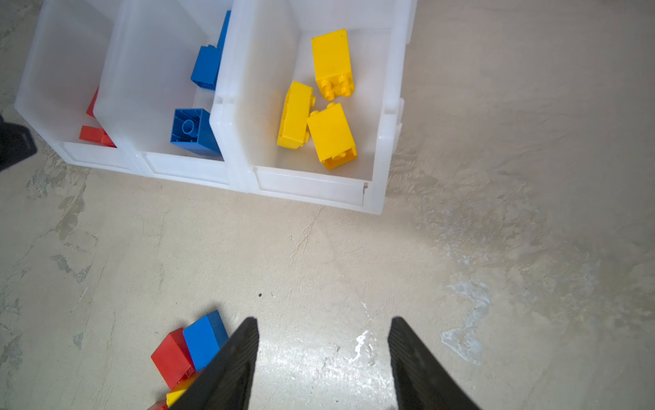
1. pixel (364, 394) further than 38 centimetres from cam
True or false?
false
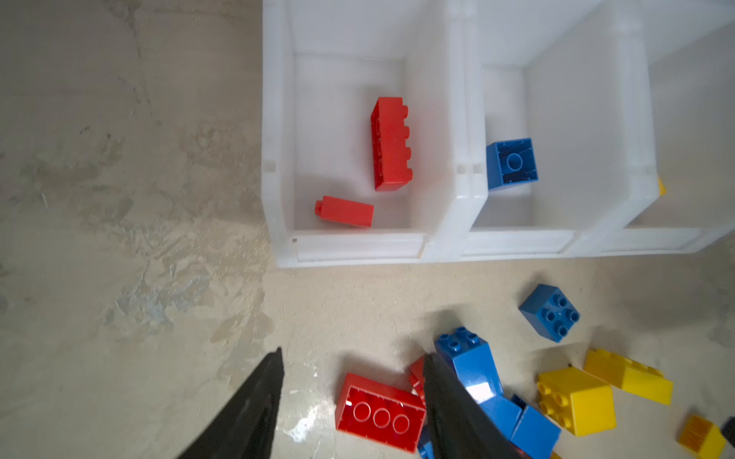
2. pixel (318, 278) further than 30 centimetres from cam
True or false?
false
